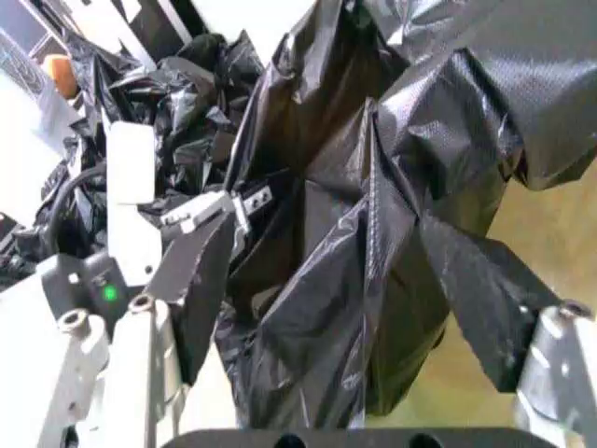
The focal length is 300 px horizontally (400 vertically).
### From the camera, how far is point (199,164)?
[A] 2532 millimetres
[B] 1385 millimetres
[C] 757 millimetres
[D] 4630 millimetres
C

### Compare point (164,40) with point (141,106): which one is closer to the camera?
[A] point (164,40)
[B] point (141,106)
B

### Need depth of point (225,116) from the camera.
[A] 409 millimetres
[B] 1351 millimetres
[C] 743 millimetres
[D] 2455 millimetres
C

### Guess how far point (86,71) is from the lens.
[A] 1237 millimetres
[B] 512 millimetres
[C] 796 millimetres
C

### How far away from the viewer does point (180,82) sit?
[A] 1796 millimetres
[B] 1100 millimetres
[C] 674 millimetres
C

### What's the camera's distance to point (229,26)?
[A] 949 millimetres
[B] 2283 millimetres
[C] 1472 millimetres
A

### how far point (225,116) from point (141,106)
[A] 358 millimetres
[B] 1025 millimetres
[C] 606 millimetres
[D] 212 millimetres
D

